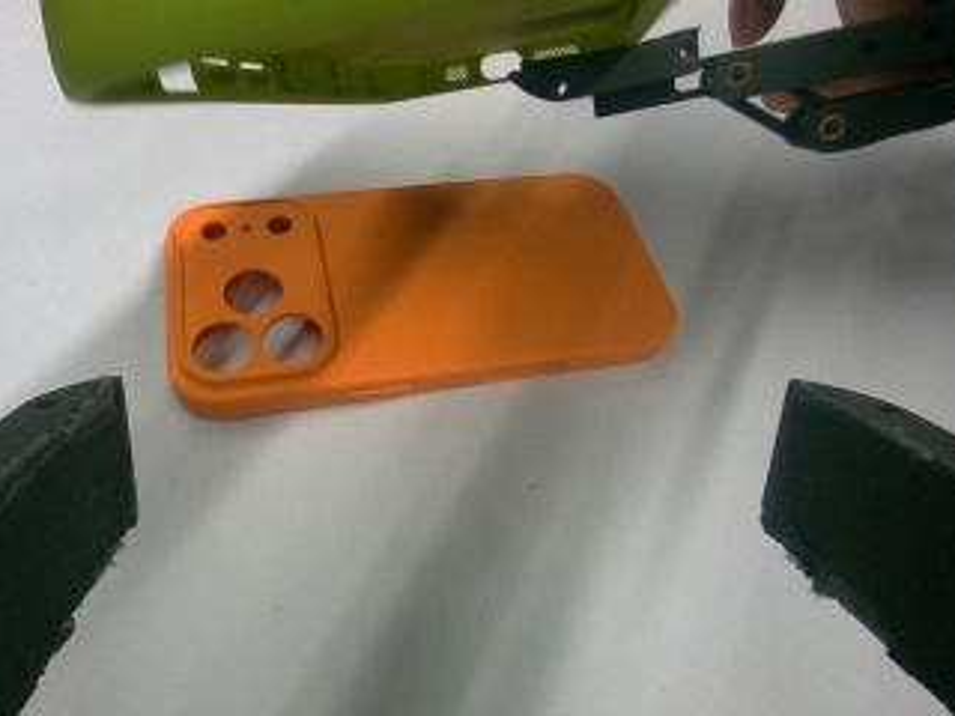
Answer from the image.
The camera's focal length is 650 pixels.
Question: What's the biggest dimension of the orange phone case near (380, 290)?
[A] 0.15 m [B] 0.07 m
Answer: [A] 0.15 m

